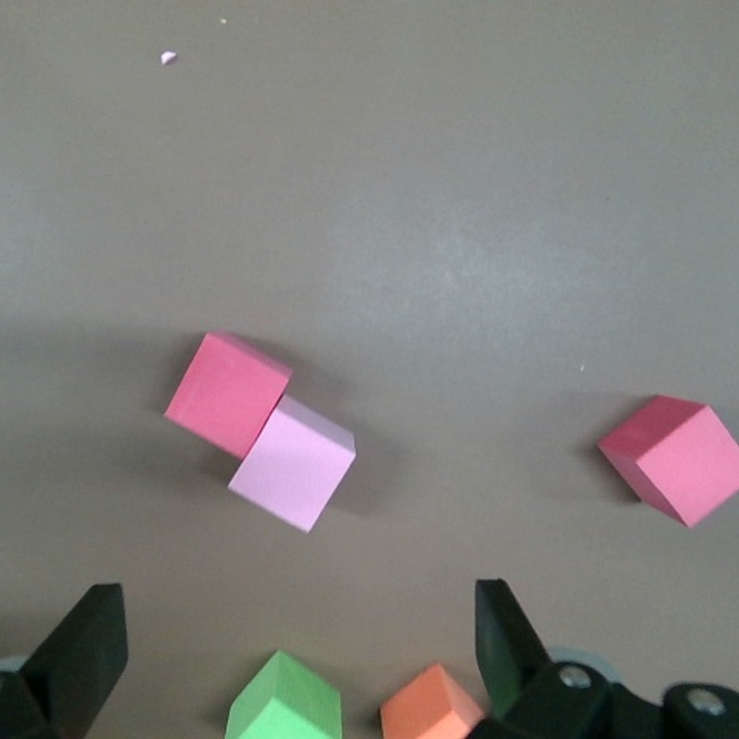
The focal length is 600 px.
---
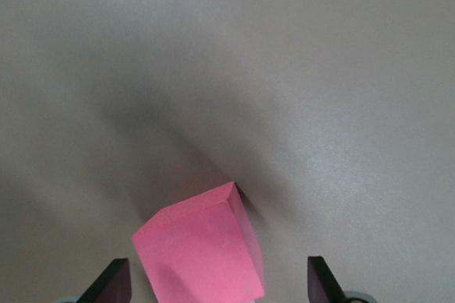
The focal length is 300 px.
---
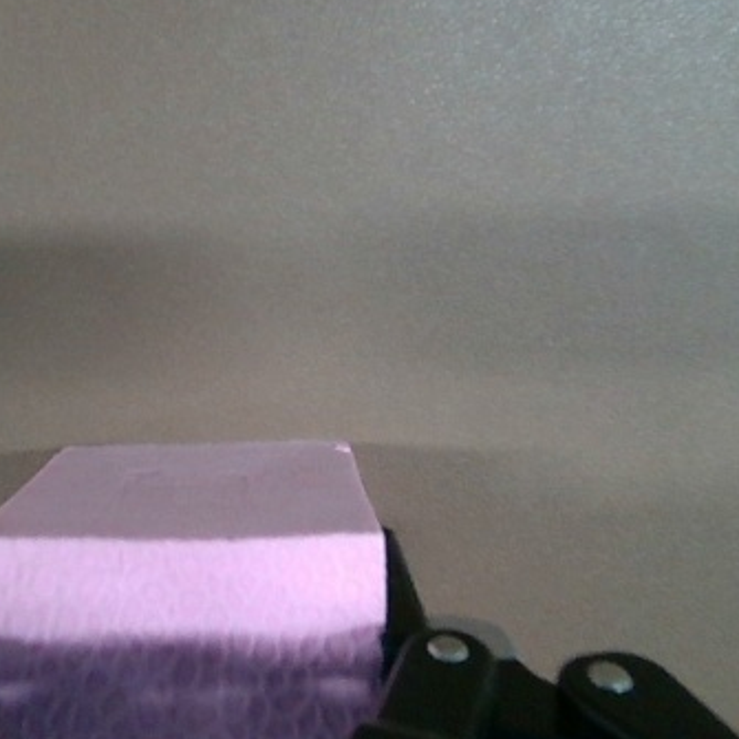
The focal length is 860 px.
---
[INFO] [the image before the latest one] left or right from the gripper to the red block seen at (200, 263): left
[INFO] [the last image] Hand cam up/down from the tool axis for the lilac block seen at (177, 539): up
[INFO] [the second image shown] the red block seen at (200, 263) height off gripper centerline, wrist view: 0.1cm down
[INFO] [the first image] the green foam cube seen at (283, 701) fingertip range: 28.9cm
